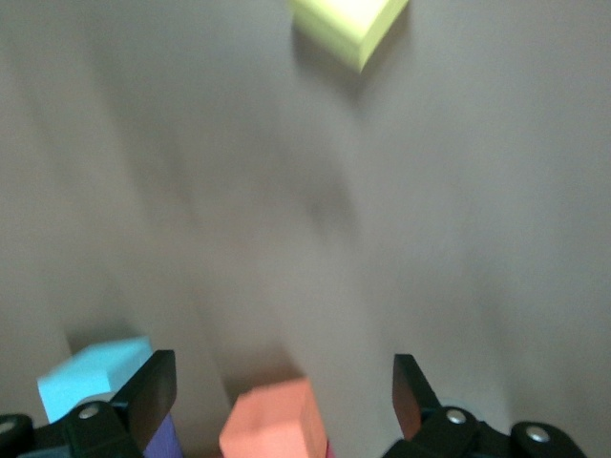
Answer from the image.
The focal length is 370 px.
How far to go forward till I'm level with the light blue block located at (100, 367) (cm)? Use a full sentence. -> Counting only the direction the gripper points, the light blue block located at (100, 367) is ahead of the jaw tips by 10.9 cm.
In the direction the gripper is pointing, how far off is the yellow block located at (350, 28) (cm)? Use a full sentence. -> The along-axis distance from the fingertips to the yellow block located at (350, 28) works out to 6.4 cm.
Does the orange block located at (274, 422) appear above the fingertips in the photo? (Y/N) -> N.
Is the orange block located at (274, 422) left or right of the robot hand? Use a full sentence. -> The lateral correction needed for the orange block located at (274, 422) is to the left.
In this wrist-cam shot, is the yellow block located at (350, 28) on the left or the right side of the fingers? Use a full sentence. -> With the gripper as reference, the yellow block located at (350, 28) sits to the right.
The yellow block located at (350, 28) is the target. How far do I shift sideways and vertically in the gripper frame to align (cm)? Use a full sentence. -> To center the yellow block located at (350, 28) on the tool axis, the gripper moves 3.5 cm right and 17.6 cm up.
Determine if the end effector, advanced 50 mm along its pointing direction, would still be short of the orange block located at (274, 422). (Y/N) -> Y
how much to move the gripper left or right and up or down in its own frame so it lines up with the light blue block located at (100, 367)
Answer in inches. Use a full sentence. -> In gripper coordinates, pointing the fingers straight at the light blue block located at (100, 367) calls for a shift of 5.8 in left and 1.9 in down.
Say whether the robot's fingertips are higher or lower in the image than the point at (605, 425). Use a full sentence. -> The robot's fingertips are higher in the image.
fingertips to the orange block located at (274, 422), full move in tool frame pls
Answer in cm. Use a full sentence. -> The fingertips will meet the orange block located at (274, 422) after a gripper-frame move of 1.4 cm left, 8.0 cm down and 8.9 cm forward.
